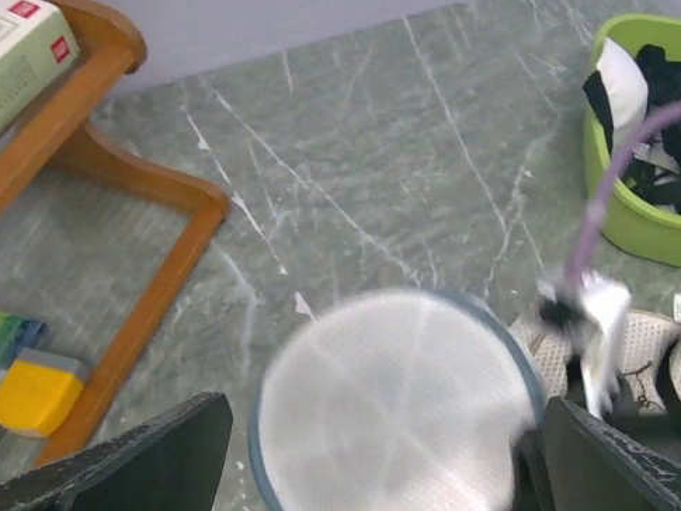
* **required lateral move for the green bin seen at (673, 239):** Right.
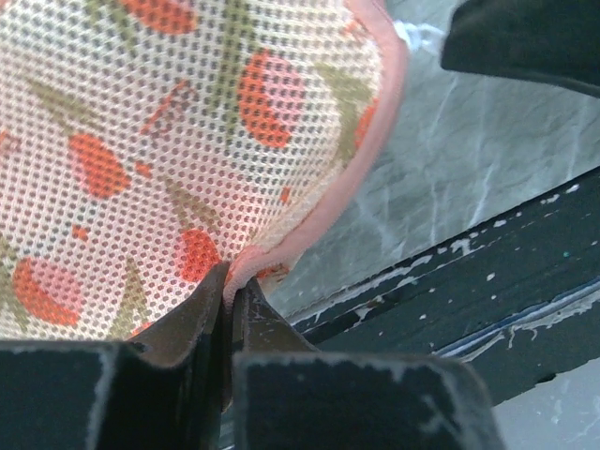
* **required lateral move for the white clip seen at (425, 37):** Right.
